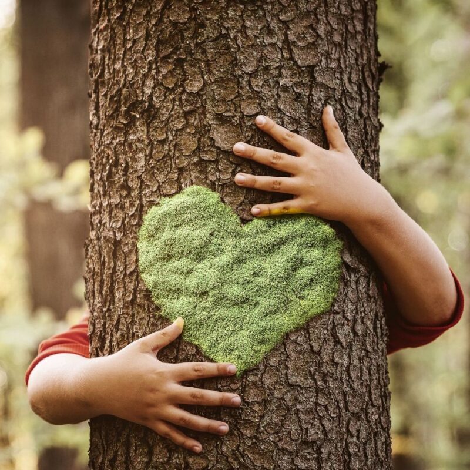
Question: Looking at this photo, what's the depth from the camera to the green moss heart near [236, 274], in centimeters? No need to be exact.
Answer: 65

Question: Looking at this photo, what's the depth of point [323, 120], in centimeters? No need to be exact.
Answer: 68

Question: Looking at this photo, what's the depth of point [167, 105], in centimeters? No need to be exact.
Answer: 67

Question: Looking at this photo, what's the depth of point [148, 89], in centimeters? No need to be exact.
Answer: 68

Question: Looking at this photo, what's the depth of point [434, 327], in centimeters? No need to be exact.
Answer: 74

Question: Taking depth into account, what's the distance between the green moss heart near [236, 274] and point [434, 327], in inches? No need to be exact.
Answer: 10

